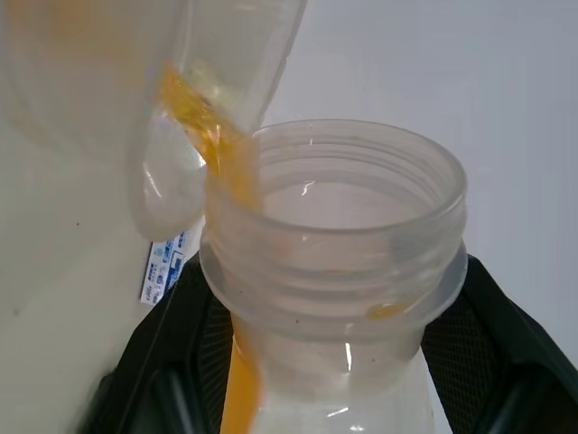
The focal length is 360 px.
(1) Pick the farther one: point (x=157, y=265) or point (x=460, y=324).
Solution: point (x=157, y=265)
(2) How much distance separates the camera from point (x=205, y=275)?
Solution: roughly 7.4 cm
(3) From the camera's point of view, is point (x=481, y=390) more than 8.1 cm away?
Solution: no
(4) Using depth, how far is point (x=157, y=265) from point (x=237, y=306)?
Solution: roughly 45.6 cm
(5) how far apart point (x=460, y=324) and point (x=433, y=350)
Solution: roughly 1.1 cm
(6) Is point (x=433, y=350) less than 16 cm from the camera?
Solution: yes
